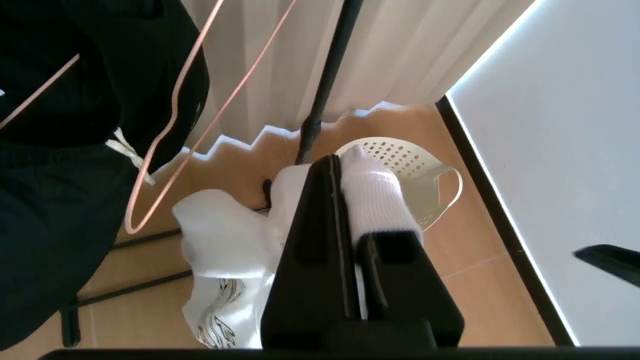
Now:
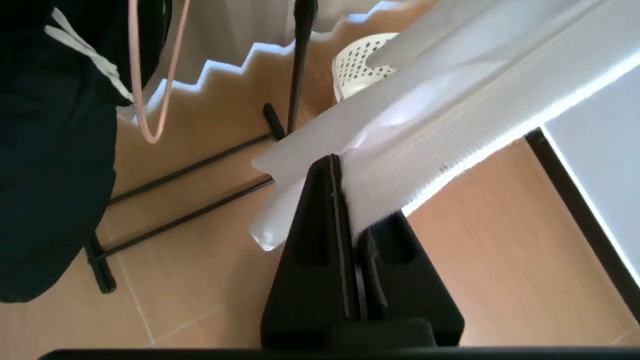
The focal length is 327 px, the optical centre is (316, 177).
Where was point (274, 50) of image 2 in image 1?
[282, 133]
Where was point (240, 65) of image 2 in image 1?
[250, 143]
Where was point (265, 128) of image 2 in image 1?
[261, 200]
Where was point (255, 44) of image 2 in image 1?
[266, 126]
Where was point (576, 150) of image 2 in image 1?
[551, 266]
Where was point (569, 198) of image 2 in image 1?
[545, 312]
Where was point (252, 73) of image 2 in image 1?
[259, 150]
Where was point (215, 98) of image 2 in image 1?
[221, 167]
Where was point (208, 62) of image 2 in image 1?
[221, 137]
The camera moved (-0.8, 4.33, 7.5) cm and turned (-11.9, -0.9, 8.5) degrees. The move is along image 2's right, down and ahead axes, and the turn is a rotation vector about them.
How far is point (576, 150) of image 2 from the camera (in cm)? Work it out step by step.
In image 1: (551, 266)
Lens distortion: small
Corrected for the turn = (551, 266) rotated by (11.9, 0.9, -8.5) degrees = (559, 162)
Disparity in x = 559 - 576 = -17 px
Pixels from centre = 559 - 316 = 243 px
Depth = (focal length × move right - pixels from centre × move ahead) / disparity = (327 × (-0.8) - 243 × 7.5) / (-17) = (-261.6 - 1822.5) / (-17) = -2084.1 / (-17) = 122.6 cm
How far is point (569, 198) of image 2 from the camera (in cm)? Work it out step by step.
In image 1: (545, 312)
Lens distortion: small
Corrected for the turn = (545, 312) rotated by (11.9, 0.9, -8.5) degrees = (553, 206)
Disparity in x = 553 - 569 = -16 px
Pixels from centre = 553 - 316 = 237 px
Depth = (focal length × move right - pixels from centre × move ahead) / disparity = (327 × (-0.8) - 237 × 7.5) / (-16) = (-261.6 - 1777.5) / (-16) = -2039.1 / (-16) = 127.4 cm
